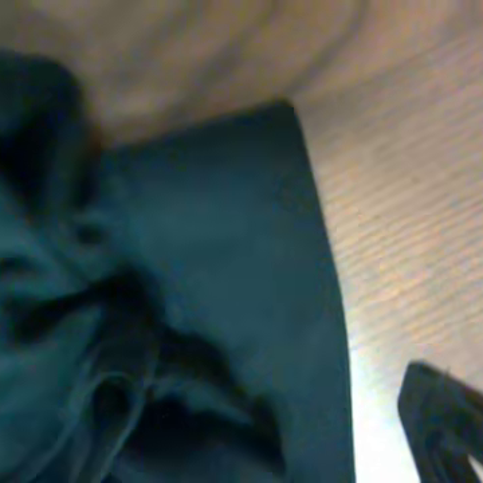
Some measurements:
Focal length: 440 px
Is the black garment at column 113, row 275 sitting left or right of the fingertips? left
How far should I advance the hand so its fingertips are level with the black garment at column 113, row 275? 7.5 centimeters
